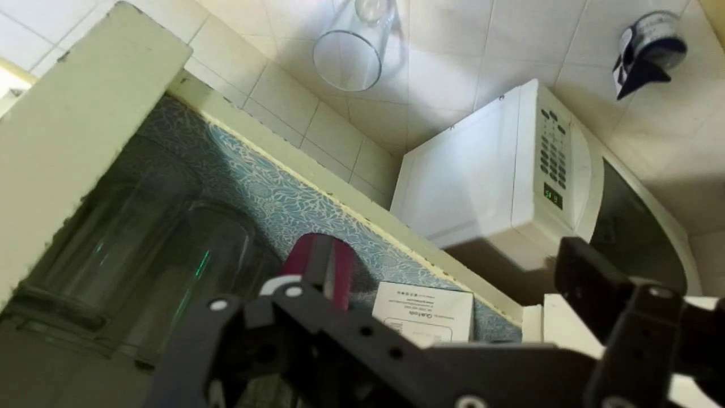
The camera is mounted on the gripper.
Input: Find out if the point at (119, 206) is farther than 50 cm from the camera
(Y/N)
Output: N
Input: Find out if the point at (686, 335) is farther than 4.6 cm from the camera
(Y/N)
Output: Y
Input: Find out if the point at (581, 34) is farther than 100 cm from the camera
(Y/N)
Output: N
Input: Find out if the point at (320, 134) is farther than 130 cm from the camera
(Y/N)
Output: N
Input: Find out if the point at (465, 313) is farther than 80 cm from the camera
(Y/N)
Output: N
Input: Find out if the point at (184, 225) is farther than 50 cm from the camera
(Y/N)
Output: N
